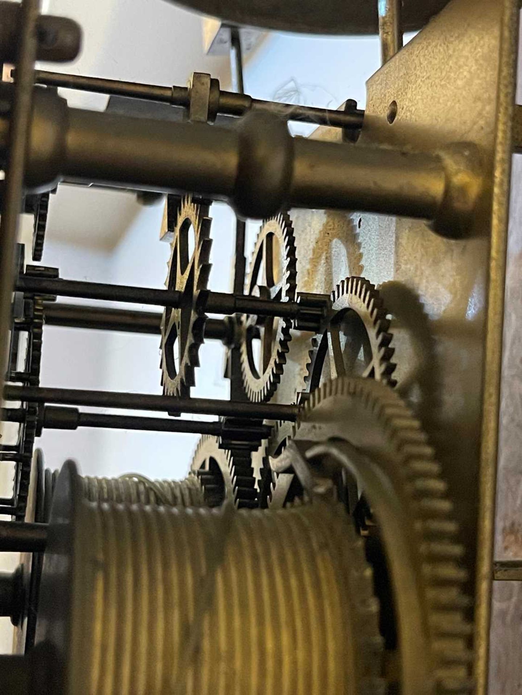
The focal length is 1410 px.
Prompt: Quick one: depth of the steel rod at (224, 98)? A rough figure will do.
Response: 22 cm

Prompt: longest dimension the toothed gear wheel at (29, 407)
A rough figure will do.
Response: 4 cm

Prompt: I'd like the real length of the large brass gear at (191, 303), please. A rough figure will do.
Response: 3 cm

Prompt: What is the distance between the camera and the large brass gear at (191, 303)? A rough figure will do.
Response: 22 cm

